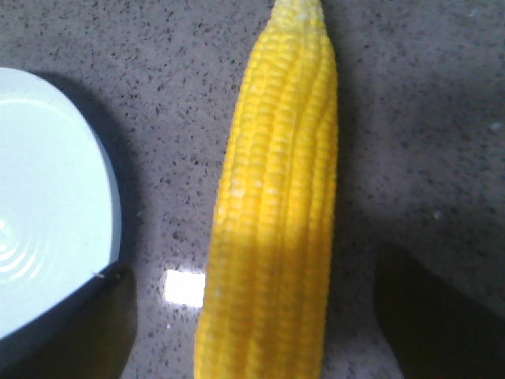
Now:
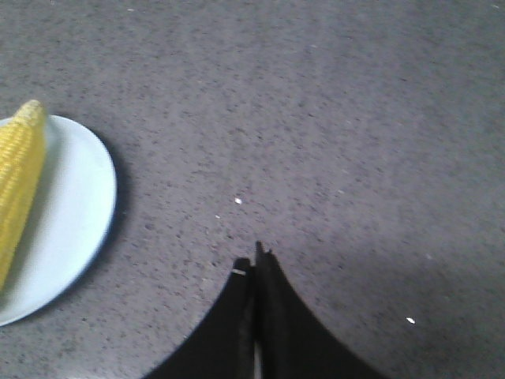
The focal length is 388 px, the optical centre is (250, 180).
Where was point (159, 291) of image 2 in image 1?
hidden
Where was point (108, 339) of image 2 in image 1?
out of view
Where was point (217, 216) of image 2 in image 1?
hidden
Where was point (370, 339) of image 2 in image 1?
out of view
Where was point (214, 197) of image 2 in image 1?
hidden
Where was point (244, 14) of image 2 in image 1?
out of view
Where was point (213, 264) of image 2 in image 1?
hidden
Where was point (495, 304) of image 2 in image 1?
out of view
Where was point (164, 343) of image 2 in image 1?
out of view
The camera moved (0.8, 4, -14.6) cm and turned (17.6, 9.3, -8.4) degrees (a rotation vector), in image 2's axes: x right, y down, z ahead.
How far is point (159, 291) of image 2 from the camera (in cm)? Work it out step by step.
Match in image 1: hidden, so can't triangulate
Estimated depth ~ 29.6 cm
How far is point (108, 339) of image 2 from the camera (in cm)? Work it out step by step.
Match in image 1: out of view, so can't triangulate
Estimated depth ~ 28.5 cm
